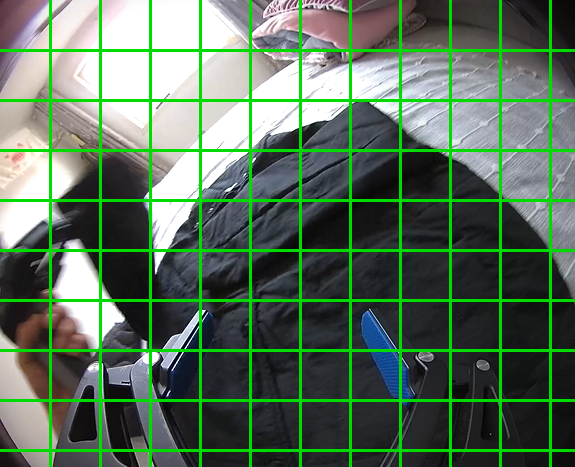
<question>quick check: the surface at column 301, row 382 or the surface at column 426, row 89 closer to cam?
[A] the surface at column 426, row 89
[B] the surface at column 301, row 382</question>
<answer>[B] the surface at column 301, row 382</answer>
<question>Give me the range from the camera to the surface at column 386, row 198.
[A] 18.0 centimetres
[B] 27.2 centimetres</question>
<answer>[A] 18.0 centimetres</answer>
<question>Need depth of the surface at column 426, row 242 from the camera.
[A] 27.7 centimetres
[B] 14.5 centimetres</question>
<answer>[B] 14.5 centimetres</answer>
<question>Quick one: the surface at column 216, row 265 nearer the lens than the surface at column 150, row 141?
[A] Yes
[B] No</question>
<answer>[A] Yes</answer>
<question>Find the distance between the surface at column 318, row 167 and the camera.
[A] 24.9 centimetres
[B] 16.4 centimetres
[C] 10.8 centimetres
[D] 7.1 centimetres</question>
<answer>[A] 24.9 centimetres</answer>
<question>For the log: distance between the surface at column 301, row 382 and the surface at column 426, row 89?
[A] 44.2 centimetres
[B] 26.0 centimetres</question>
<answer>[A] 44.2 centimetres</answer>
